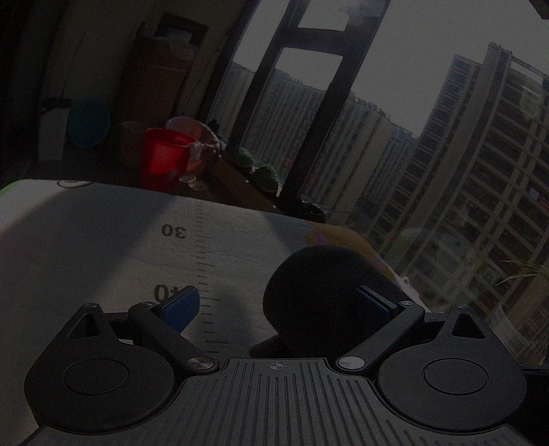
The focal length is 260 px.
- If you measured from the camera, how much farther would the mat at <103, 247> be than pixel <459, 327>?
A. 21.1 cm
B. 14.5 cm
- B
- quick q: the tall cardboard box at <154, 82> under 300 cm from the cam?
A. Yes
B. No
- A
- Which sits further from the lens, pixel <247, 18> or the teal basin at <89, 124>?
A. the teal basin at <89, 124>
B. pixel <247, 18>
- B
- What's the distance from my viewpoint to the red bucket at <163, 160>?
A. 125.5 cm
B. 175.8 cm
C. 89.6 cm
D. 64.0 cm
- A
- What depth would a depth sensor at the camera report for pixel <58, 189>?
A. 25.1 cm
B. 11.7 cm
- A
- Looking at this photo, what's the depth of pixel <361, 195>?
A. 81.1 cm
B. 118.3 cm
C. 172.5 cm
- B
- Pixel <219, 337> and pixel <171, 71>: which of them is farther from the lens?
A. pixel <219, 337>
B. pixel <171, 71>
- B
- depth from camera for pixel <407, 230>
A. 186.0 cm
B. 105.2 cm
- B
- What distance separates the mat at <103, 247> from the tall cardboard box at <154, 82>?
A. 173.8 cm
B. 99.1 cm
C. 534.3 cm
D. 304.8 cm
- A
